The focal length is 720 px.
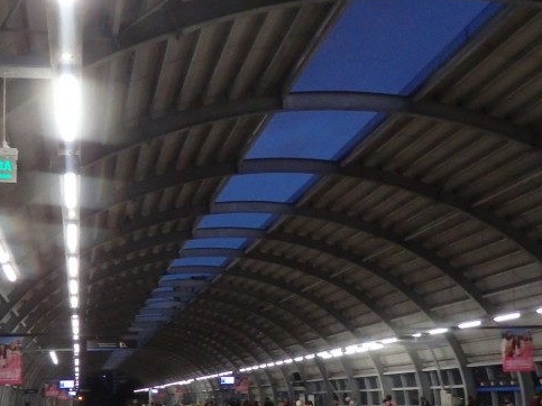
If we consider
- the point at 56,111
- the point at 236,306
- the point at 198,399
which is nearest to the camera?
the point at 56,111

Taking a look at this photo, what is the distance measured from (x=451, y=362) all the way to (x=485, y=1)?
773 inches

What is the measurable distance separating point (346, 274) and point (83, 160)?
18.8m

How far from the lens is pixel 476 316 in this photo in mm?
26945

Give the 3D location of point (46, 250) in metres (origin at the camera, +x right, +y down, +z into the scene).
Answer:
(-7.10, 1.51, 22.23)

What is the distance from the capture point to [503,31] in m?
14.0

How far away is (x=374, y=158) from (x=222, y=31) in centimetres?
866

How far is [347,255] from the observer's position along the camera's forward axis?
2861 cm

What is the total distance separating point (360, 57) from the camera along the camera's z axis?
51.1ft

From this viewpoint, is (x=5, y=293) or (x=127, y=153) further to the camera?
(x=5, y=293)

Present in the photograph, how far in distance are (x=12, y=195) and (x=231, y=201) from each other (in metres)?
10.8

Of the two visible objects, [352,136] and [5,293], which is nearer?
[352,136]

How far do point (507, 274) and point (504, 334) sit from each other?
3.53 m

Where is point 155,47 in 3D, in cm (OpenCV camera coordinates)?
(-203, -267, 1271)

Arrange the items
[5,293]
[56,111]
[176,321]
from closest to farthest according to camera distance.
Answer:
[56,111]
[5,293]
[176,321]

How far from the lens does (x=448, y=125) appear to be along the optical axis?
18.1 m

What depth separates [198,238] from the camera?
90.0ft

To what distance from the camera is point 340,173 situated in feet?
68.2

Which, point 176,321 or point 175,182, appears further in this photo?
point 176,321

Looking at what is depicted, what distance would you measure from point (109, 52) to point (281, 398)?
4470cm

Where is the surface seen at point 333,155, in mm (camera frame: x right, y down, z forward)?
(1762, -1314, 20952)

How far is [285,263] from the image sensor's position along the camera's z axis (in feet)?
103

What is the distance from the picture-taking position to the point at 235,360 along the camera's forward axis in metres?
56.1
